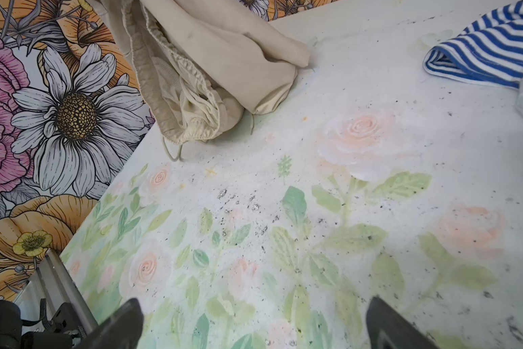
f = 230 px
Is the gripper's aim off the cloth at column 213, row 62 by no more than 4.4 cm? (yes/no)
No
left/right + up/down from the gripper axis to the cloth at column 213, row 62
Left 5.3 cm, then up 8.2 cm
